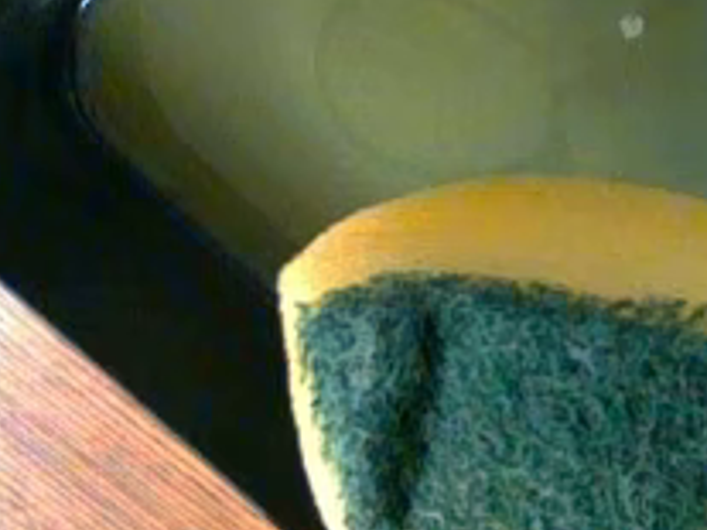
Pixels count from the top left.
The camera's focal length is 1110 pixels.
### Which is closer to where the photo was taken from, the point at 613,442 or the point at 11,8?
the point at 613,442

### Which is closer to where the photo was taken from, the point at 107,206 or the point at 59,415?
the point at 107,206

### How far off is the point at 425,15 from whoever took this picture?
17.4 cm

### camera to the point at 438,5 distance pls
17.2 cm

